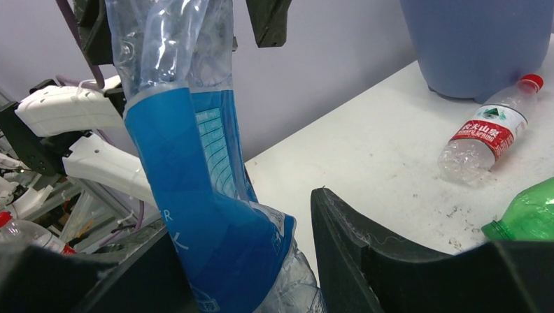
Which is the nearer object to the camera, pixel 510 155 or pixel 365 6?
pixel 510 155

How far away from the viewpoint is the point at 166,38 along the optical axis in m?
0.083

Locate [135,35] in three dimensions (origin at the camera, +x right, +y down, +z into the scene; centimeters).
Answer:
(-3.9, -3.4, 8.3)

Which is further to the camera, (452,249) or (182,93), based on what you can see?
(452,249)

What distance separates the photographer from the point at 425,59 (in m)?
0.582

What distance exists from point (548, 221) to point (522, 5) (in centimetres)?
31.8

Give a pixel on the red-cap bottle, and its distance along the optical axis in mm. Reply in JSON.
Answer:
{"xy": [487, 128], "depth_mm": 444}

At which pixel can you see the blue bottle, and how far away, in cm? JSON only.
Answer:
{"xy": [189, 163], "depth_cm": 7.8}

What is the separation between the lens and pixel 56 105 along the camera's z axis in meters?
0.389

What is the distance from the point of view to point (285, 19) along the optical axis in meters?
0.201

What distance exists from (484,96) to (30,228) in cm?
95.2

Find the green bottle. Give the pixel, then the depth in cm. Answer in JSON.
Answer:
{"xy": [540, 209], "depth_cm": 33.2}

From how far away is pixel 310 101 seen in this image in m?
0.806

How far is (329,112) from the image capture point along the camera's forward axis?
784 mm

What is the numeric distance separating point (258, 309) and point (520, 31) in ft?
1.900

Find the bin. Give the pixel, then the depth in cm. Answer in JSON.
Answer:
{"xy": [477, 38], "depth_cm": 47.6}

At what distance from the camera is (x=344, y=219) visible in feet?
0.324

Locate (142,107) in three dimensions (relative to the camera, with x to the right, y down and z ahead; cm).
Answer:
(-3.4, -1.2, 7.6)

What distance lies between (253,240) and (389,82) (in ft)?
2.499

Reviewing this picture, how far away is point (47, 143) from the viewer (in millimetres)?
434

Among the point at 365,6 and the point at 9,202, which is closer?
the point at 365,6
